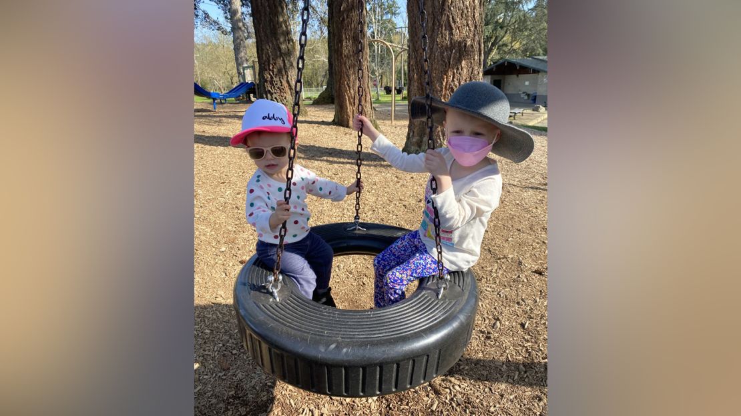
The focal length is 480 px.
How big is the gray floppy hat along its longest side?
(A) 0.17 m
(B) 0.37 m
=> (B)
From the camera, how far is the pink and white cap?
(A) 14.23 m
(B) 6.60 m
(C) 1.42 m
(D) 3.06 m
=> (C)
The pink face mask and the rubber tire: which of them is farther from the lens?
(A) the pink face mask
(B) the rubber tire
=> (A)
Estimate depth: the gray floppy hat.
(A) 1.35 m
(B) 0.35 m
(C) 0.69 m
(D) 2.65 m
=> (A)
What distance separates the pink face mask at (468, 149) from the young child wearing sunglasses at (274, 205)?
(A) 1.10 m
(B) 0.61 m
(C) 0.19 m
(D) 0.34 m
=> (B)
